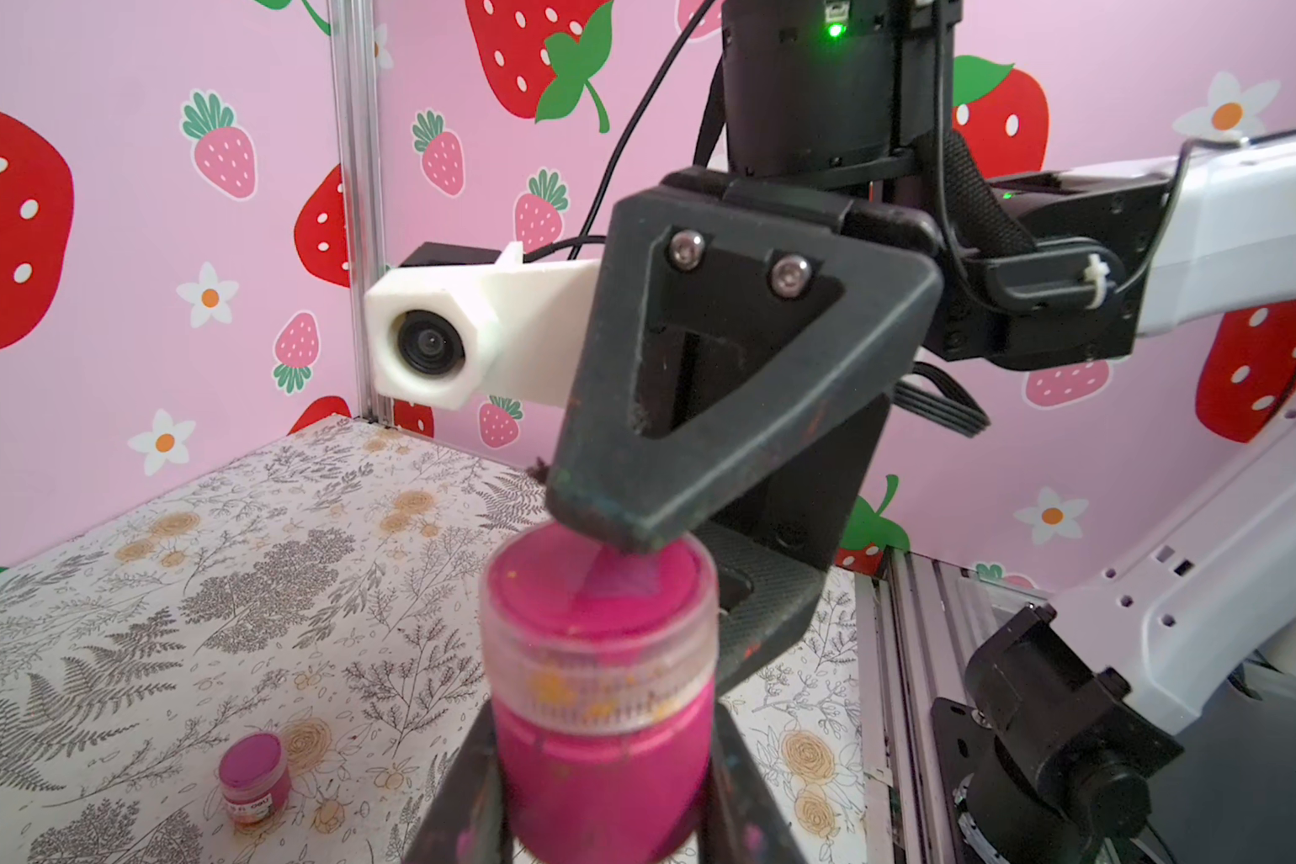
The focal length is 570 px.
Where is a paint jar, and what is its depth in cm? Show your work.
Pixel: (599, 625)
Edges: (491, 700), (714, 700)
Apparent size = 714 - 491 = 223 px
Real size ~ 2.8 cm
Depth = focal length * real size / apparent size = 570 * 2.8 / 223 = 7.2 cm
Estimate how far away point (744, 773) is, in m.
0.073
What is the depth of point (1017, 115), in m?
0.468
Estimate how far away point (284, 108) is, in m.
0.607
